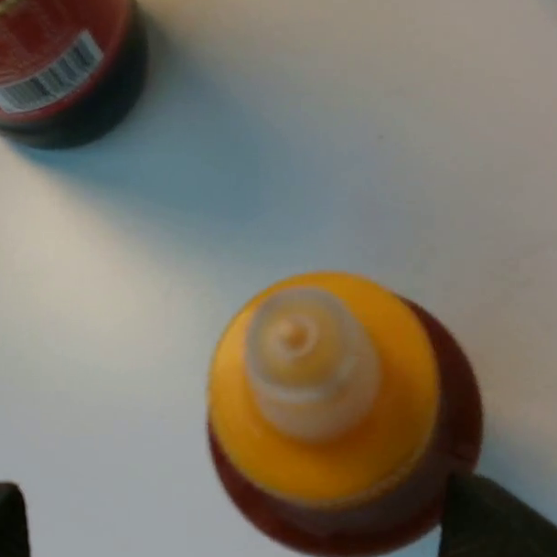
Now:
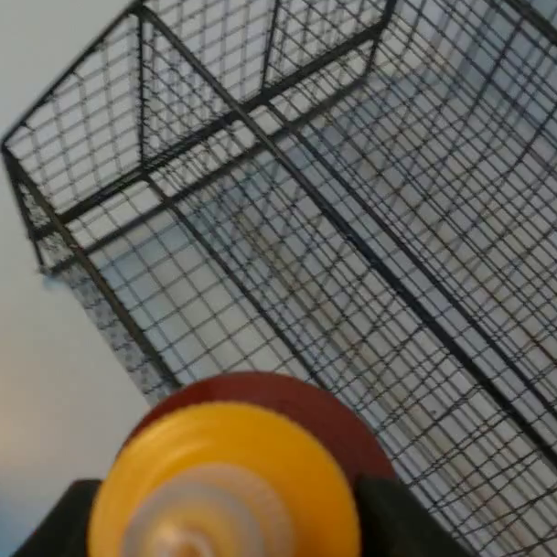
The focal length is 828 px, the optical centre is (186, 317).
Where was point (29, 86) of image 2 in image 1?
out of view
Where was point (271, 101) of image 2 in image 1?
out of view
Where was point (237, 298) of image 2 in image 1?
out of view
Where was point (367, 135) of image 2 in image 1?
out of view
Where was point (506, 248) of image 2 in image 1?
out of view
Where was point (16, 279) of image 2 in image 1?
out of view
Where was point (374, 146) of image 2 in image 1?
out of view
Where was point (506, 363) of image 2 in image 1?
out of view
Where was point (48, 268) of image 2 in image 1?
out of view
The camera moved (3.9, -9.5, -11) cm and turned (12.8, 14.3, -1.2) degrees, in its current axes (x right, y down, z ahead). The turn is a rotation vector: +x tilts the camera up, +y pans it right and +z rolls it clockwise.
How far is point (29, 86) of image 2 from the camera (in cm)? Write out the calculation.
In image 1: out of view, so can't triangulate
Depth ≈ 52.1 cm
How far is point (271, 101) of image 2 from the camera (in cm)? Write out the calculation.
In image 1: out of view, so can't triangulate
Depth ≈ 53.2 cm
